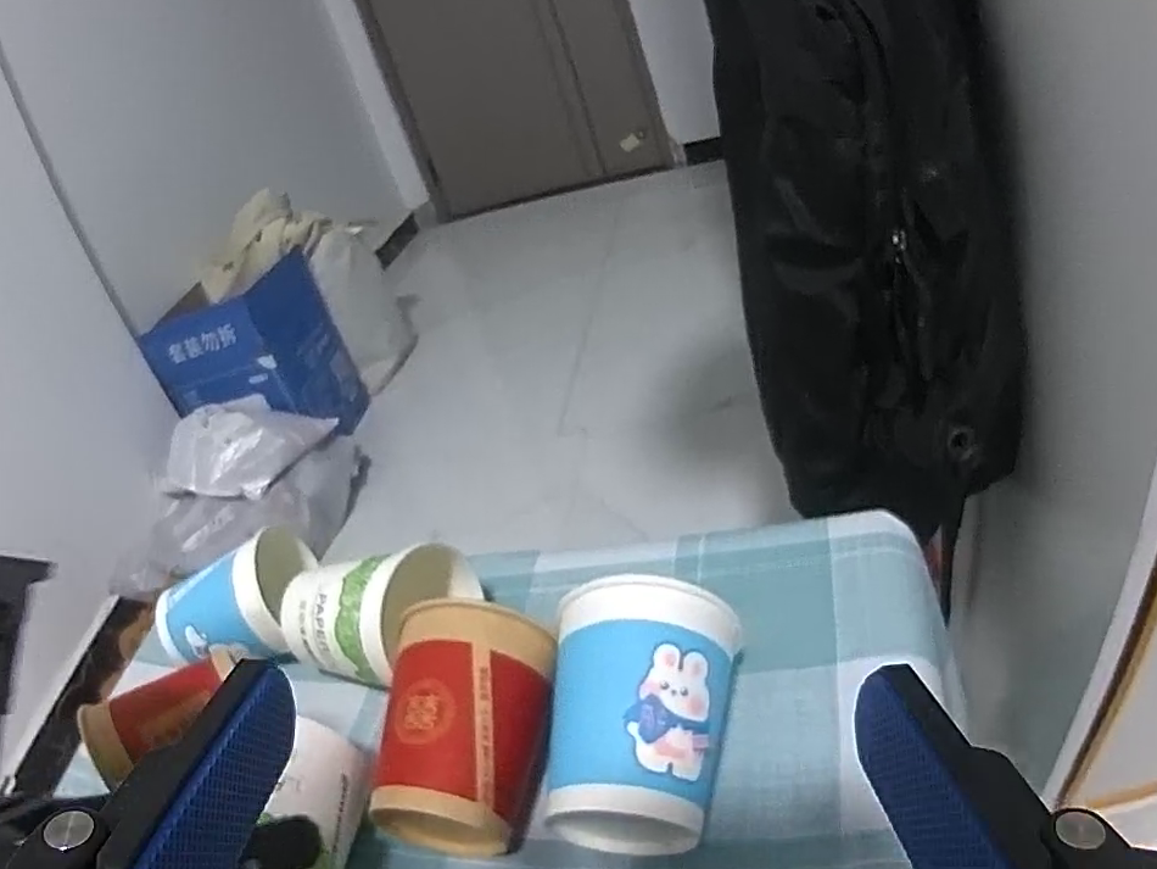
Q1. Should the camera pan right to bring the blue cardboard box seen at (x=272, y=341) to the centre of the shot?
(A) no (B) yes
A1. (A) no

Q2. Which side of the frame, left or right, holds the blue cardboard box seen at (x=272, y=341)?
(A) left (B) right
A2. (A) left

